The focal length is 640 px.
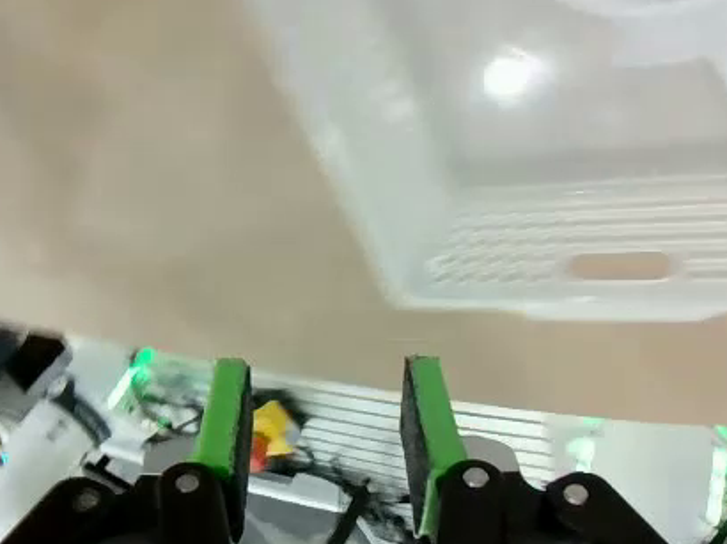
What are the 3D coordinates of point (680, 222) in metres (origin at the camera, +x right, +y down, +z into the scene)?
(0.147, -0.021, 0.273)

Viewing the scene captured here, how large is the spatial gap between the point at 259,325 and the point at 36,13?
0.297 m

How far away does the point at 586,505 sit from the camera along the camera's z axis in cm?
9.9

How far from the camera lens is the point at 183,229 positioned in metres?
0.474

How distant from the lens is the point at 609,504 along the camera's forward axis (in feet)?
0.327

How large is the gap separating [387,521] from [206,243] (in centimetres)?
59.6

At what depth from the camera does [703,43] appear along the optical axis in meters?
0.240

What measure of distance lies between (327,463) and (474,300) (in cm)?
71.0

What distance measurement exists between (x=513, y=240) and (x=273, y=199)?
170 mm

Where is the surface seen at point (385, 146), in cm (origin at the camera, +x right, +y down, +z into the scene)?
(1.1, -6.0, 30.1)

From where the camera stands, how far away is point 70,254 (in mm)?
576

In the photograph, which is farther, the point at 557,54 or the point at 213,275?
the point at 213,275

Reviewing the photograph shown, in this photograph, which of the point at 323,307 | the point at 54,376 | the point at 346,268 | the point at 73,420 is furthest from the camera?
the point at 54,376

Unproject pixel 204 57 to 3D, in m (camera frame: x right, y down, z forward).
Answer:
(-0.092, -0.126, 0.355)

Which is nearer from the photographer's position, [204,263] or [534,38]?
[534,38]

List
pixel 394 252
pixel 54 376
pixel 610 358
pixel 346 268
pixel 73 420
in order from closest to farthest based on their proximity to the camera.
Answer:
1. pixel 394 252
2. pixel 610 358
3. pixel 346 268
4. pixel 73 420
5. pixel 54 376

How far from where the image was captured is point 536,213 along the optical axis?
324mm

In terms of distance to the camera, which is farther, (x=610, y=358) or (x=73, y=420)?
(x=73, y=420)

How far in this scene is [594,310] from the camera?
0.872ft

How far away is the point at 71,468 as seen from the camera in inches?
34.11

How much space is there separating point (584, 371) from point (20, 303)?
25.70 inches

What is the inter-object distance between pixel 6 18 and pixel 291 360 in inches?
13.98

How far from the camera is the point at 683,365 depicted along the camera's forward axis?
360 millimetres
